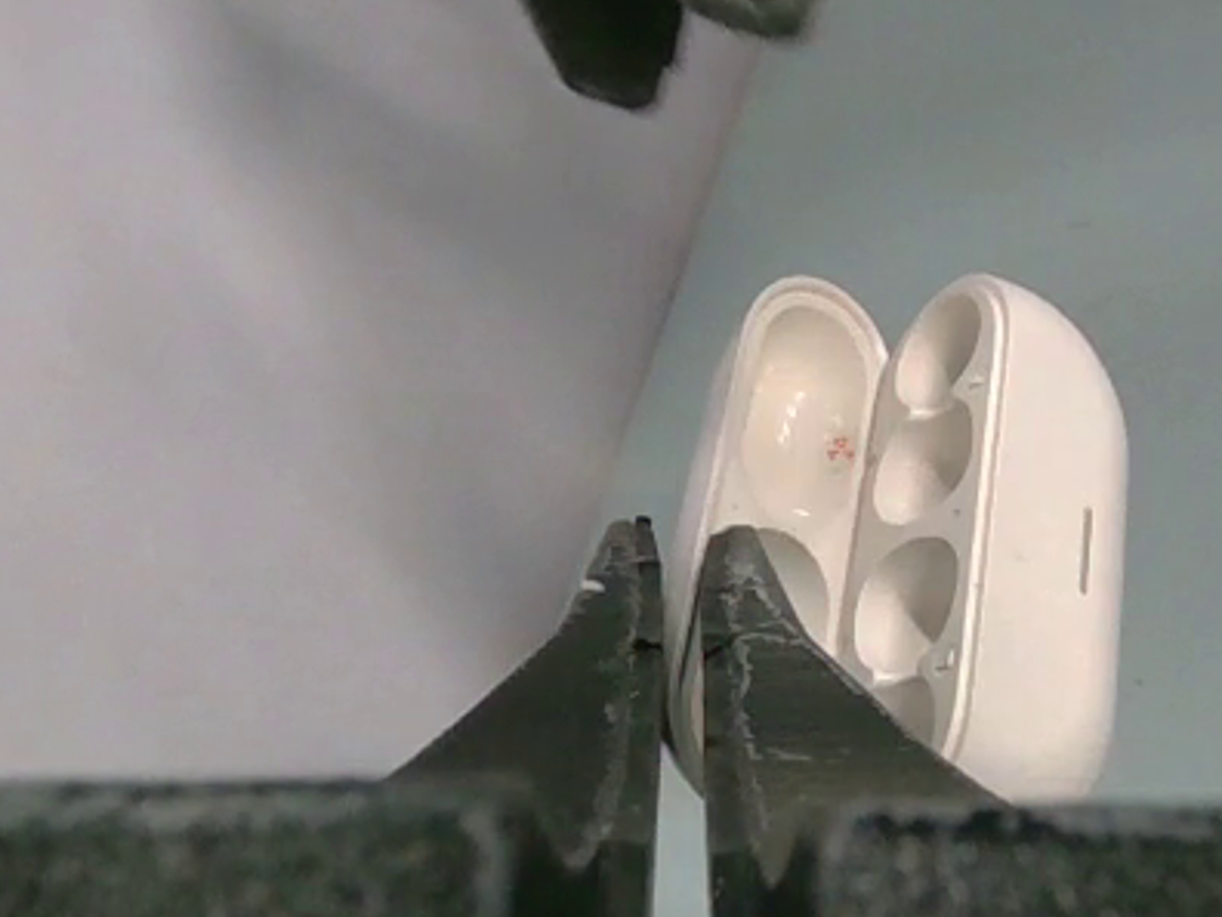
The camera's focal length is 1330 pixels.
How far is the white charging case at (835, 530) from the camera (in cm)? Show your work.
Physical size ≈ 5.0 cm
Endpoints: (676, 524), (1123, 542)
Size in pixels = √((1123 − 676)² + (542 − 524)²) = 447 px
Depth = focal length × physical size / size in pixels = 1330 × 5.0 / 447 = 14.9 cm
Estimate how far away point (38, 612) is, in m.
0.51
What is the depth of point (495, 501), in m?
0.64
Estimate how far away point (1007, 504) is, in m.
0.14
